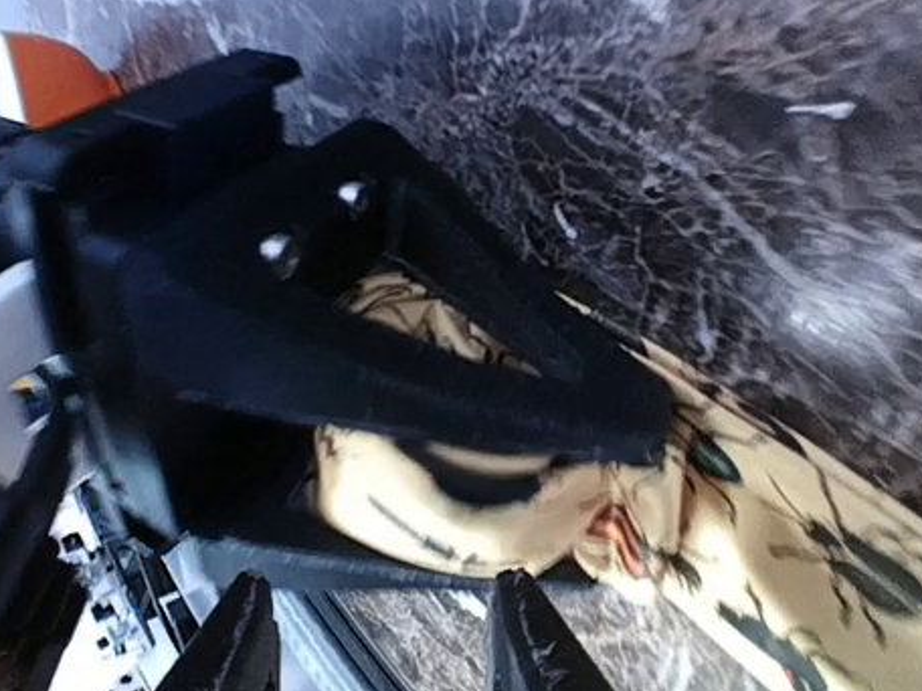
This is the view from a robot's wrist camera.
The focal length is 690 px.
Horizontally speaking, is the tan fabric at [864, 615] right of the tool tip? Yes or no? Answer: Yes.
